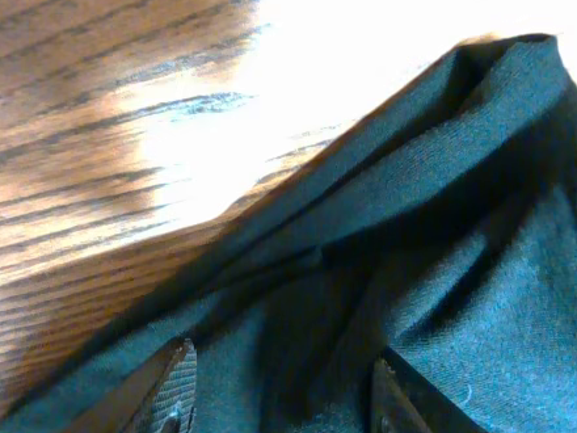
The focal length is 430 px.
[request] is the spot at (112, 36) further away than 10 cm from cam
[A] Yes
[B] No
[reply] B
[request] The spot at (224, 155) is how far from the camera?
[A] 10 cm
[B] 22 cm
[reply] A
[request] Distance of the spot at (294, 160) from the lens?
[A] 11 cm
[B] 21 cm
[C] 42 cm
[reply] A
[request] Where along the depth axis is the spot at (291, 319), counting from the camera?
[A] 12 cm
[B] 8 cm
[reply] A
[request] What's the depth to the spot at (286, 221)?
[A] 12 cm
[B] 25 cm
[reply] A
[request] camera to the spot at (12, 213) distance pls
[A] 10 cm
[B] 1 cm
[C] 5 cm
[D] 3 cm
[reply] A
